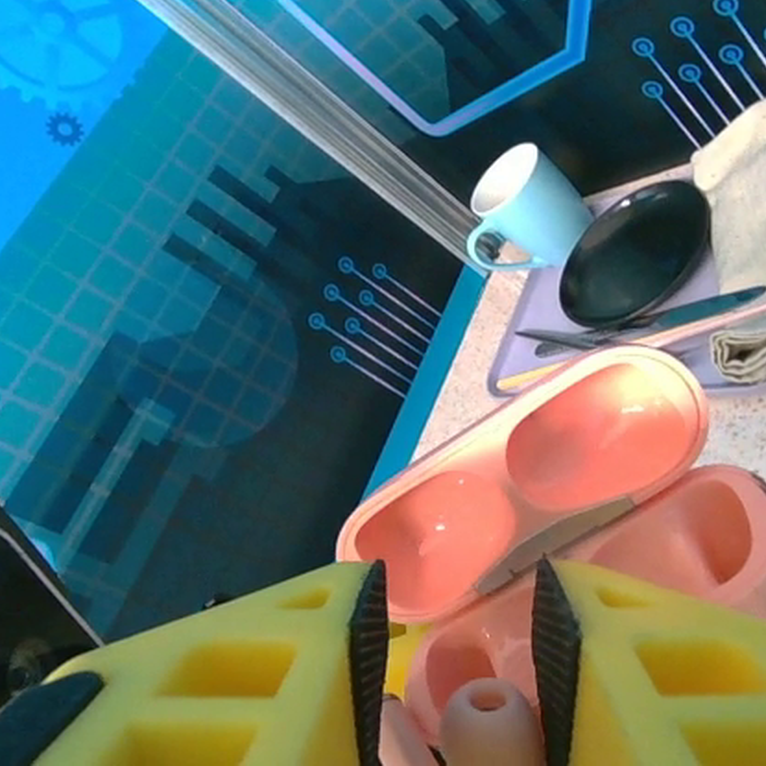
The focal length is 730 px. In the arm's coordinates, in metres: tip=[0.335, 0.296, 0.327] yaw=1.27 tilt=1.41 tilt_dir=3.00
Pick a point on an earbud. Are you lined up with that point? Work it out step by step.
Earbud: at (490, 726)
Spot straight below the gripper: right of the picture
Error right in the picture ~ 0.003 m
Error up in the picture ~ -0.017 m
Picture right, in the arm's axes = (cos(yaw), sin(yaw)) = (cos(1.27), sin(1.27)) = (0.296, 0.955)
Picture up, in the arm's axes = (-sin(yaw), cos(yaw)) = (-0.955, 0.296)
Move = error right * picture right + error up * picture up = 0.003 * (0.296, 0.955) + (-0.017) * (-0.955, 0.296) = (0.017, -0.002) m
Target = tip + move = (0.335, 0.296) + (0.017, -0.002) = (0.352, 0.294) m
Distance to move = sqrt(0.017**2 + (-0.002)**2) = 0.017 m
Lined up (within 0.02 m)? 0.017 < 0.02, so yes
